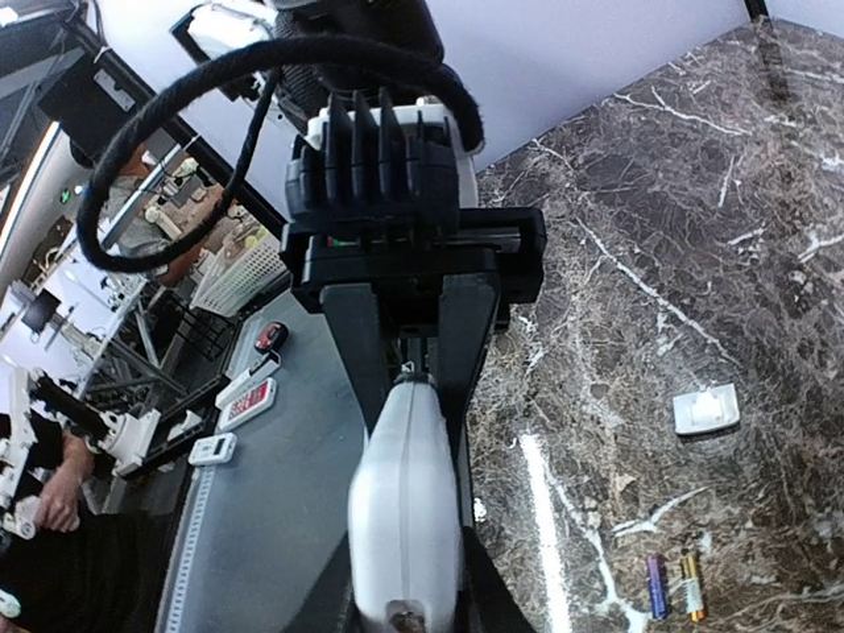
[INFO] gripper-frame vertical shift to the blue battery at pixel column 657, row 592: 16.0 centimeters down
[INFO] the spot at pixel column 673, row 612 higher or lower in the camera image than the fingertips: lower
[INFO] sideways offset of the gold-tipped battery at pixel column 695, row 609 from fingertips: 17.0 centimeters right
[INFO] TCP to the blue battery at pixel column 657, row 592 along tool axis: 6.0 centimeters
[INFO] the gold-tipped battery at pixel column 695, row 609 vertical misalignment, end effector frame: 15.2 centimeters down
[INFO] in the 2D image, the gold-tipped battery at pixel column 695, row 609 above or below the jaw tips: below
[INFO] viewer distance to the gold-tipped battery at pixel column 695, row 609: 19.2 centimeters
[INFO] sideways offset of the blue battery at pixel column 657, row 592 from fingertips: 15.4 centimeters right
